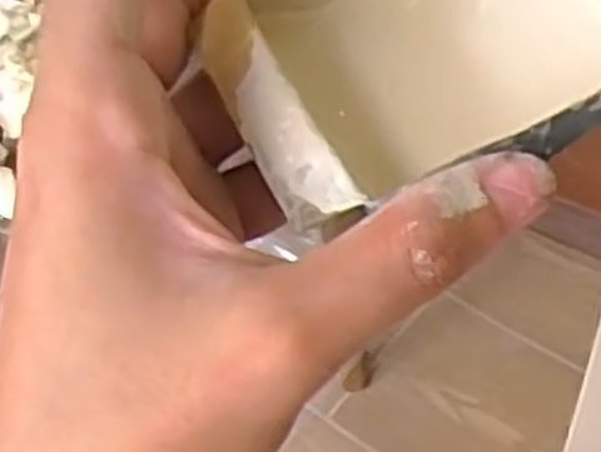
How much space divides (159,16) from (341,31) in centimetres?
4.6

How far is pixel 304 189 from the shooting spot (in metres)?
0.20

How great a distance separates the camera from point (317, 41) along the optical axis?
24.2 centimetres

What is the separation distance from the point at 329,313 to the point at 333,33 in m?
0.09

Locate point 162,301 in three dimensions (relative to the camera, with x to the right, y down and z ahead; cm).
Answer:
(-2.6, 1.4, 18.1)

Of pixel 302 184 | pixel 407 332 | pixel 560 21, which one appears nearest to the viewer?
pixel 302 184

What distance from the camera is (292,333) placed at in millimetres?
175

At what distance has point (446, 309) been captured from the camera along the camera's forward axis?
102.3 centimetres

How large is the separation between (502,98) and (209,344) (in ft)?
0.30

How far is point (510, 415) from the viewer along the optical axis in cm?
97.0

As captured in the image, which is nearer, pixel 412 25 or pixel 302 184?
pixel 302 184

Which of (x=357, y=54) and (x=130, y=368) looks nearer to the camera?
(x=130, y=368)

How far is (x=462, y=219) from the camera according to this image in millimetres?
183

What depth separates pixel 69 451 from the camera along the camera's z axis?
0.584 ft

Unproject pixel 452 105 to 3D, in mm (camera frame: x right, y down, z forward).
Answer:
(35, -28, 223)

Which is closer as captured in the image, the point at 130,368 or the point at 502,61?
the point at 130,368

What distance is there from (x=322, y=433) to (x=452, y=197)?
2.567 feet

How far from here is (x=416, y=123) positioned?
222 mm

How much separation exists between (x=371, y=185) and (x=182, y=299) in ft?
0.17

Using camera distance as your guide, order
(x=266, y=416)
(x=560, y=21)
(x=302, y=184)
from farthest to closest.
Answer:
1. (x=560, y=21)
2. (x=302, y=184)
3. (x=266, y=416)

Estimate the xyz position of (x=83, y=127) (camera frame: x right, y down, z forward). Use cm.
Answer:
(-4.1, -1.9, 18.5)

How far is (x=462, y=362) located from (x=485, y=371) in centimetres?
2.5

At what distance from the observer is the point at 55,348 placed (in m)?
0.18
